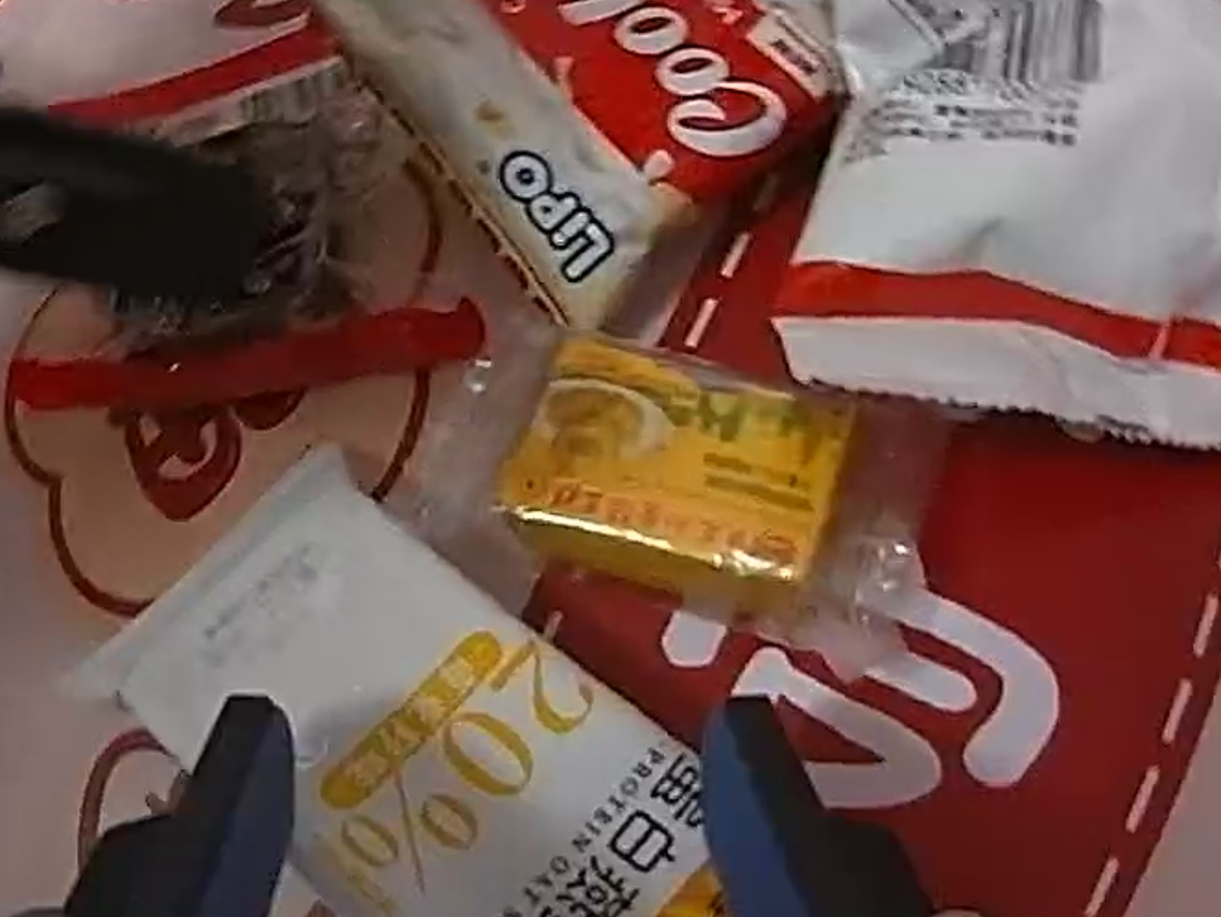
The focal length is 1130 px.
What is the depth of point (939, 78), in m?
0.127
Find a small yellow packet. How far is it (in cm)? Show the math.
Pixel: (659, 471)
Endpoints: (522, 435), (832, 514)
Size in pixels = √((832 - 522)² + (514 - 435)²) = 320 px
Physical size ≈ 4.1 cm
Distance = focal length × physical size / size in pixels = 1130 × 4.1 / 320 = 14.5 cm
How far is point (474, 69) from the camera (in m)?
0.156
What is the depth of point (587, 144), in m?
0.156
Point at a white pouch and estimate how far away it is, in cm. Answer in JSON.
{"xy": [1079, 205], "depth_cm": 11.5}
